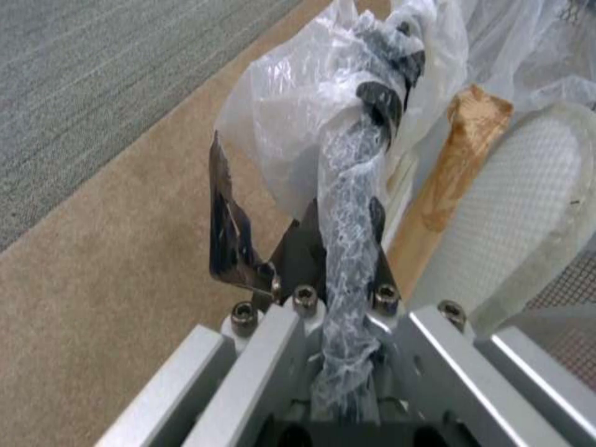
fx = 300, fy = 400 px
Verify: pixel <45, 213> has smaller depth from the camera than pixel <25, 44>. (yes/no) Yes
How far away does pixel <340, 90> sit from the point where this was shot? 118 millimeters
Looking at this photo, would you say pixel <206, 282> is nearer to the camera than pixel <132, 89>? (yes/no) Yes
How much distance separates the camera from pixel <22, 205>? 410 millimeters
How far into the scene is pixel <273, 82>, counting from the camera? 130 millimeters
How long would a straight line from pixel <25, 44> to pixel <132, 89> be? 219 millimeters
